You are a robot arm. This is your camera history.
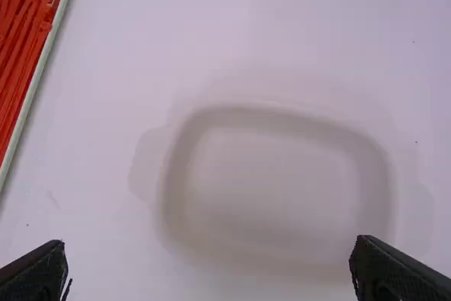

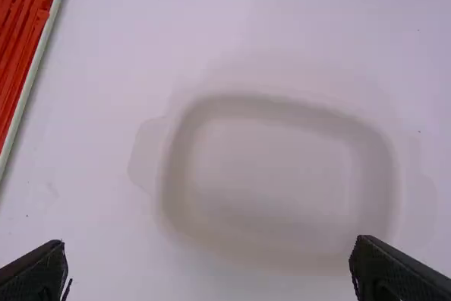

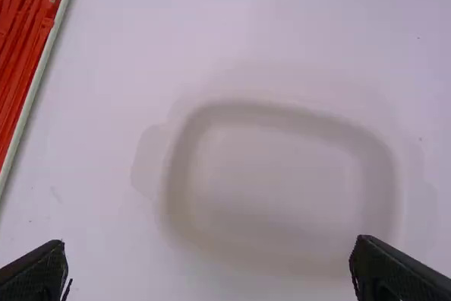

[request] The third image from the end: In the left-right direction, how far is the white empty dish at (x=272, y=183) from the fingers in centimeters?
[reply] Right 5.7 cm.
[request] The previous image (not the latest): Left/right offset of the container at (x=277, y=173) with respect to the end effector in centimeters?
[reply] Right 6.0 cm.
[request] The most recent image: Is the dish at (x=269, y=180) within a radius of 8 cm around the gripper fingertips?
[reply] No.
